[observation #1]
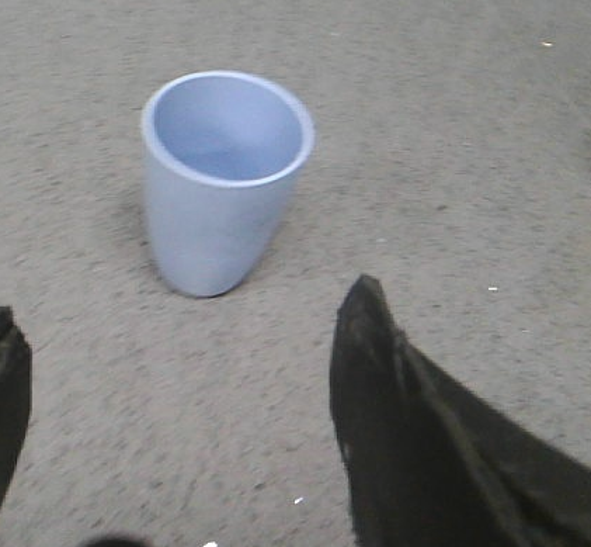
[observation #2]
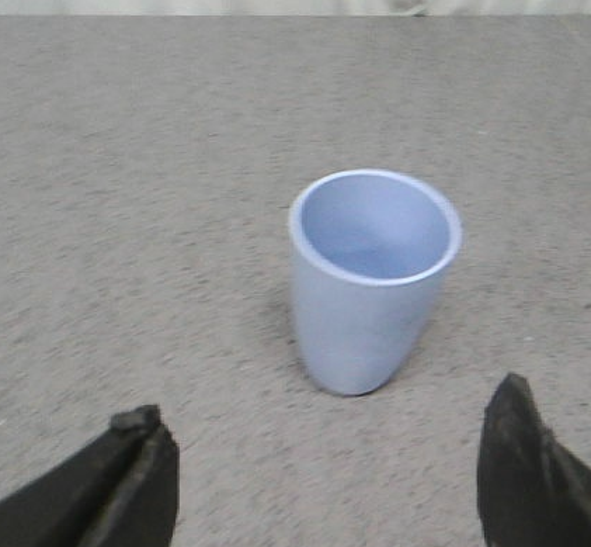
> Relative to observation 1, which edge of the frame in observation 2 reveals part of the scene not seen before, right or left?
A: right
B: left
B: left
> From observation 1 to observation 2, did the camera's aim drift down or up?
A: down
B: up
B: up
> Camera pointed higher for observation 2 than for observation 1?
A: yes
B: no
A: yes
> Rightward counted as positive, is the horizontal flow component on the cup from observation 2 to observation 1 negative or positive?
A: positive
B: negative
B: negative
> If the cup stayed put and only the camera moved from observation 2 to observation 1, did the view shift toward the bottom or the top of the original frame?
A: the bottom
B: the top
A: the bottom
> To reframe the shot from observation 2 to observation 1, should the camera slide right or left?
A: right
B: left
A: right
